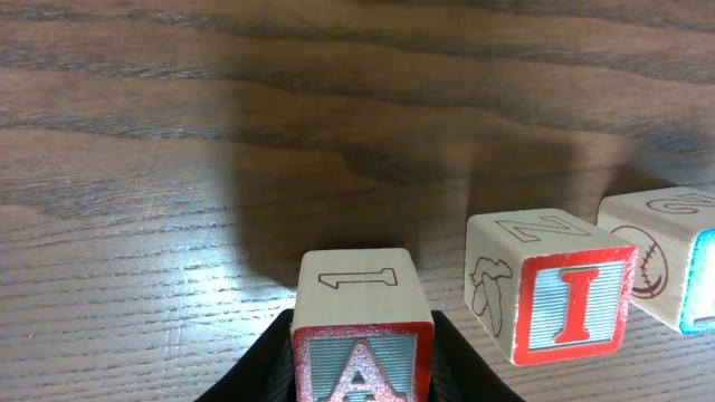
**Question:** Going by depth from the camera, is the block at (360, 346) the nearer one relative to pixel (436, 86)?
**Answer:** Yes.

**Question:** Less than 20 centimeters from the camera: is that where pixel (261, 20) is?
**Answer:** Yes.

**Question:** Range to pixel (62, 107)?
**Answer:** It's 8.8 centimeters away.

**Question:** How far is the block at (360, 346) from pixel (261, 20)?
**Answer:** roughly 7.9 centimeters

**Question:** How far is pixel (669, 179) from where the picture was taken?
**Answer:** Approximately 11.5 centimeters.

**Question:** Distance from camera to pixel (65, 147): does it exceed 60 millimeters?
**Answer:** Yes.

